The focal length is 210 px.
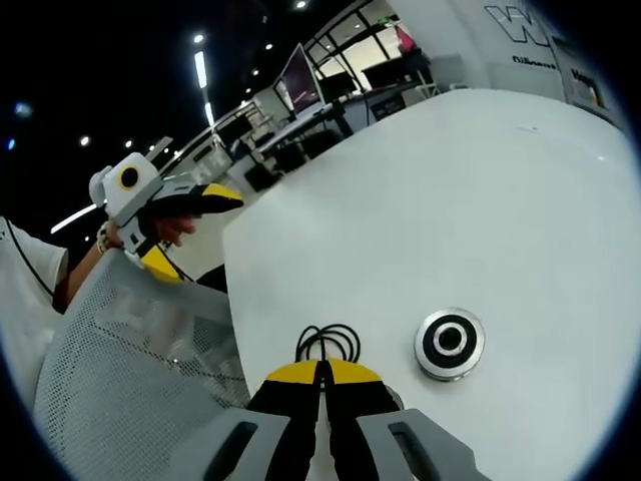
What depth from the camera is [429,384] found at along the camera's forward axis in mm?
96

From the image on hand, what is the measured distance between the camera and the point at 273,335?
0.597 feet

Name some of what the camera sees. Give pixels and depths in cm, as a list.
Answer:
- monitor [301,81]: 53.5 cm

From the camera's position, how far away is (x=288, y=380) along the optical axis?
0.077m

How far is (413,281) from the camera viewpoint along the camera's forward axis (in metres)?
0.153

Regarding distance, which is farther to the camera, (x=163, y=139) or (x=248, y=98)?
(x=248, y=98)

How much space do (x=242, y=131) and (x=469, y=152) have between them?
368.4cm

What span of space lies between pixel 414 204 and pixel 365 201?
70 mm

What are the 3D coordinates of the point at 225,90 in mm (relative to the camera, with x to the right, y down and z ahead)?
(-2114, -3583, 3202)

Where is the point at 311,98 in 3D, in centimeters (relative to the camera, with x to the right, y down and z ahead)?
(-3.6, -50.8, 55.0)

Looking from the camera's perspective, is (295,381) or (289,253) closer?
(295,381)

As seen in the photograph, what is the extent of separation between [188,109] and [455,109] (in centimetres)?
477.2

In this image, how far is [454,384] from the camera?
88 mm

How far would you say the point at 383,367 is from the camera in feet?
0.390

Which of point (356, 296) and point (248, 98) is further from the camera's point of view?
point (248, 98)

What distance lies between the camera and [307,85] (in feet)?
1.694

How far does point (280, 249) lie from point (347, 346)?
0.573 ft

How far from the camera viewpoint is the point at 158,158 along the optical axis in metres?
3.606
